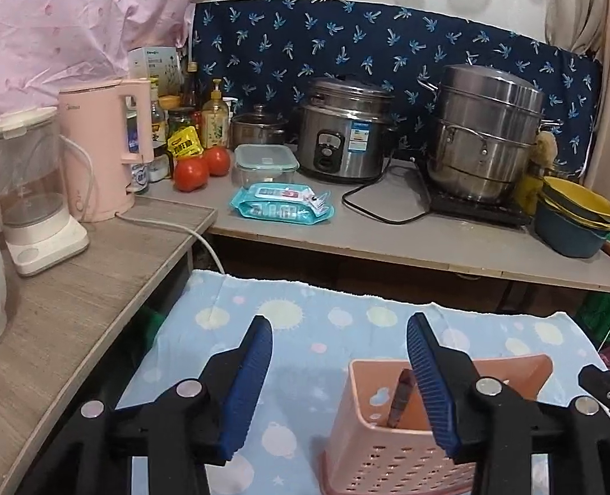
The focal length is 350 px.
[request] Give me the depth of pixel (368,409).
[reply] Somewhere near 25.7cm.
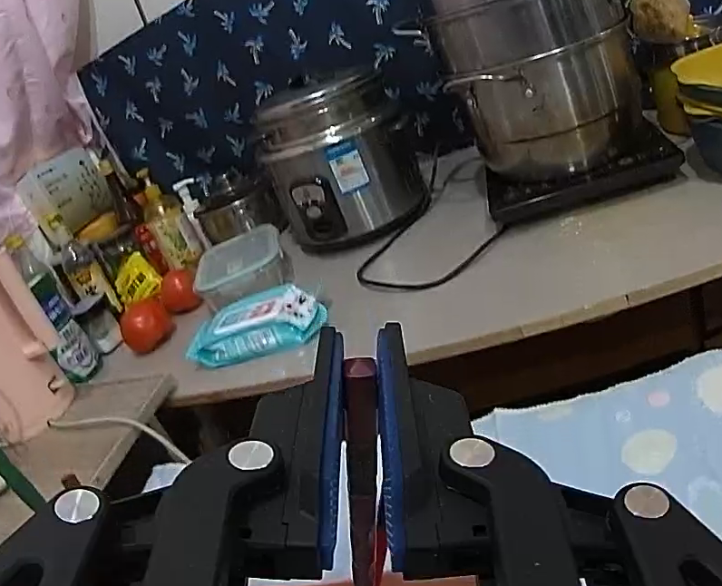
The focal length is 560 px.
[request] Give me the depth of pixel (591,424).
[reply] Somewhere near 43.8cm.
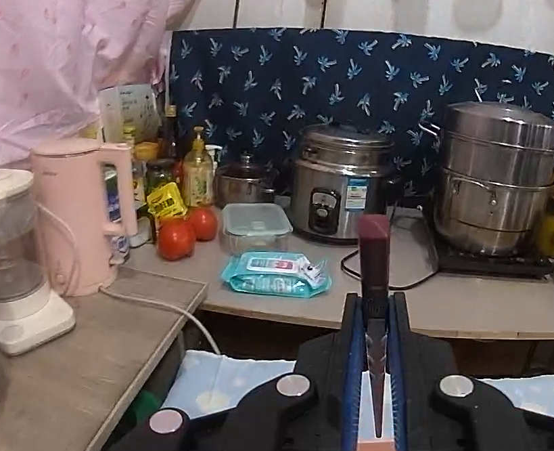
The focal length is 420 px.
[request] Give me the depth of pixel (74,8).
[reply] Somewhere near 75.4cm.
